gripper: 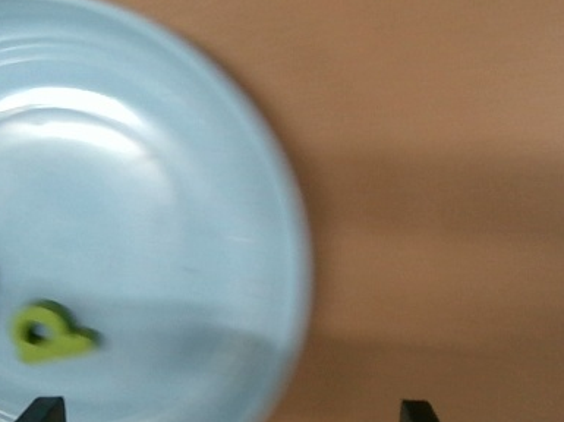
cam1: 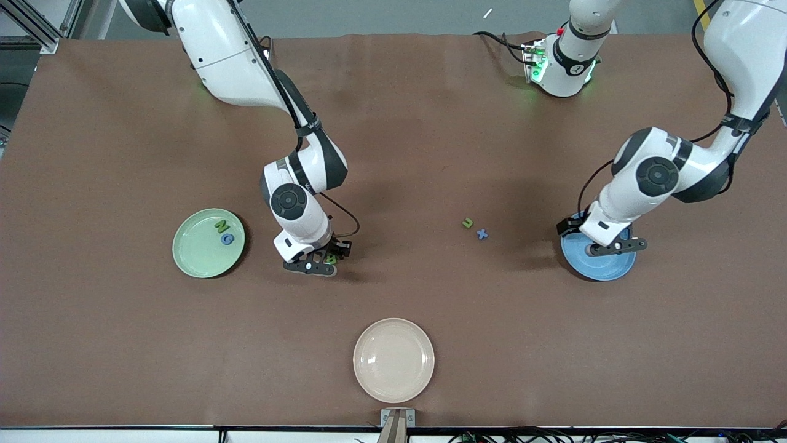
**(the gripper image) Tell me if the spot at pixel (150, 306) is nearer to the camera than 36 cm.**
Yes.

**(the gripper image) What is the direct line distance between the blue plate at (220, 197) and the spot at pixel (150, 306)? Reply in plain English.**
Looks like 5.4 cm.

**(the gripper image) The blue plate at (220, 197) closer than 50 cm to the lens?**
Yes.

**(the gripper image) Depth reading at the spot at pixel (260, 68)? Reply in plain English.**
I'd estimate 21.8 cm.

